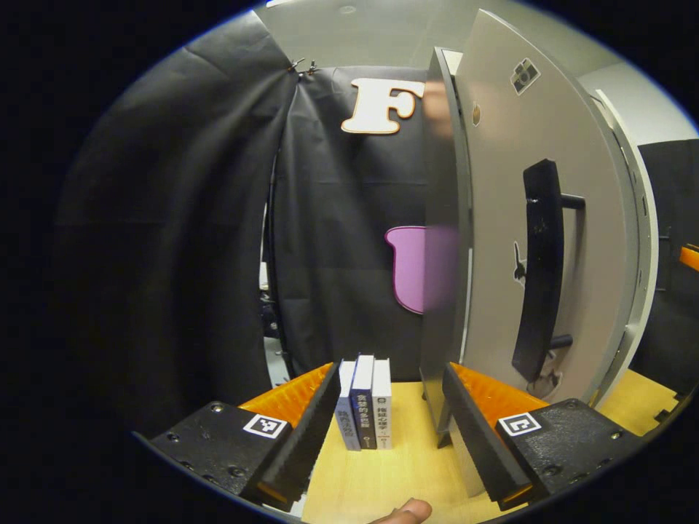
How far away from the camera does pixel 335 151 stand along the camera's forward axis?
64.4 cm

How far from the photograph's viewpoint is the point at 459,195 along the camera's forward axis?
29.2 centimetres

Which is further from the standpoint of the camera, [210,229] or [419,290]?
[419,290]

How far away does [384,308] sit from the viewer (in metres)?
0.691

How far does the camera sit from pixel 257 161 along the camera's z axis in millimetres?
560

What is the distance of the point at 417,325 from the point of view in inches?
26.95

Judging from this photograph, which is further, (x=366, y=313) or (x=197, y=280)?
(x=366, y=313)

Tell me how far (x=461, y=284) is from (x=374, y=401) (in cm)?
29.9

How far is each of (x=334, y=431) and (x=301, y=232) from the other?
64.6cm

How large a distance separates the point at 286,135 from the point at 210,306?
1.972ft

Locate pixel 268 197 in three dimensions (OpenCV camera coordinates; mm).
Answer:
(-247, -213, 640)

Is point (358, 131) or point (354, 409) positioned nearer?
point (354, 409)

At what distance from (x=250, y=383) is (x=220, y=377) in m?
0.120

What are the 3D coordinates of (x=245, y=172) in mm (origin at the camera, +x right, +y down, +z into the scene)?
(-285, -261, 530)

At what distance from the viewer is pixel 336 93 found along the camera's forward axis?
61.4cm

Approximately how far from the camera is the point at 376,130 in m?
0.603

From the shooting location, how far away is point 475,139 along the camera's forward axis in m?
0.253

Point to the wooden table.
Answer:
[406, 466]
